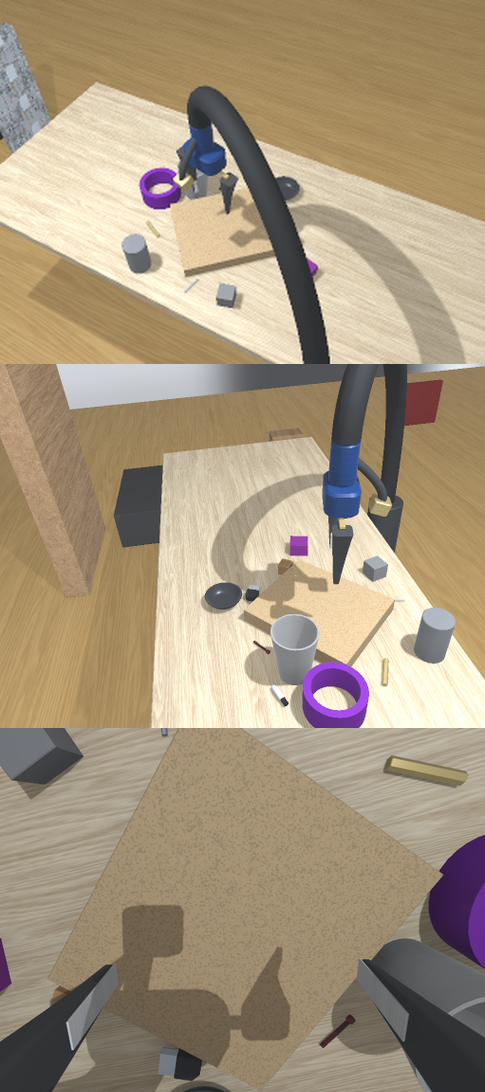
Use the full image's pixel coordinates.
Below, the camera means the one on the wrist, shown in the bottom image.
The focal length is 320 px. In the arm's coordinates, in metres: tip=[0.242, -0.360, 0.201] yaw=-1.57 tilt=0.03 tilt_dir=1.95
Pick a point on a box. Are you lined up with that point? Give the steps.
Box: pixel (239, 904)
Where the gripper would land: (241, 900)
Error right in the picture ≈ -0.001 m
Error up in the picture ≈ -0.003 m
Picture right, in the arm's axes = (cos(yaw), sin(yaw)) = (cos(-1.57), sin(-1.57)) = (0.001, -1.000)
Picture up, in the arm's axes = (-sin(yaw), cos(yaw)) = (1.000, 0.001)
Move = error right · picture right + error up · picture up = -0.001 · (0.001, -1.000) + (-0.003) · (1.000, 0.001) = (-0.003, 0.001) m
Goal = tip + move = (0.242, -0.360) + (-0.003, 0.001) = (0.239, -0.359) m
Distance to move = √((-0.003)² + 0.001²) = 0.003 m
Lined up (within 0.02 m)? 0.003 < 0.02, so yes
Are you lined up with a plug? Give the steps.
Plug: pixel (179, 1064)
Where the gripper would land: (241, 900)
Error right in the picture ≈ -0.057 m
Error up in the picture ≈ -0.153 m
Picture right, in the arm's axes = (cos(yaw), sin(yaw)) = (cos(-1.57), sin(-1.57)) = (0.001, -1.000)
Picture up, in the arm's axes = (-sin(yaw), cos(yaw)) = (1.000, 0.001)
Move = error right · picture right + error up · picture up = -0.057 · (0.001, -1.000) + (-0.153) · (1.000, 0.001) = (-0.153, 0.057) m
Goal = tip + move = (0.242, -0.360) + (-0.153, 0.057) = (0.089, -0.303) m
Distance to move = √((-0.153)² + 0.057²) = 0.163 m
Lined up (within 0.02 m)? 0.163 ≥ 0.02, so no
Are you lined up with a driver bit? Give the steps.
Driver bit: pixel (426, 770)
Where the gripper would land: (241, 900)
Error right in the picture ≈ 0.127 m
Error up in the picture ≈ 0.085 m
Picture right, in the arm's axes = (cos(yaw), sin(yaw)) = (cos(-1.57), sin(-1.57)) = (0.001, -1.000)
Picture up, in the arm's axes = (-sin(yaw), cos(yaw)) = (1.000, 0.001)
Move = error right · picture right + error up · picture up = 0.127 · (0.001, -1.000) + 0.085 · (1.000, 0.001) = (0.085, -0.127) m
Goal = tip + move = (0.242, -0.360) + (0.085, -0.127) = (0.327, -0.487) m
Distance to move = √(0.085² + (-0.127)²) = 0.153 m
Lined up (within 0.02 m)? 0.153 ≥ 0.02, so no
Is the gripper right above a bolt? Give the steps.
Bolt: pixel (338, 1030)
Where the gripper would land: (241, 900)
Error right in the picture ≈ 0.085 m
Error up in the picture ≈ -0.128 m
Picture right, in the arm's axes = (cos(yaw), sin(yaw)) = (cos(-1.57), sin(-1.57)) = (0.001, -1.000)
Picture up, in the arm's axes = (-sin(yaw), cos(yaw)) = (1.000, 0.001)
Move = error right · picture right + error up · picture up = 0.085 · (0.001, -1.000) + (-0.128) · (1.000, 0.001) = (-0.128, -0.085) m
Goal = tip + move = (0.242, -0.360) + (-0.128, -0.085) = (0.114, -0.445) m
Distance to move = √((-0.128)² + (-0.085)²) = 0.154 m
Lined up (within 0.02 m)? 0.154 ≥ 0.02, so no
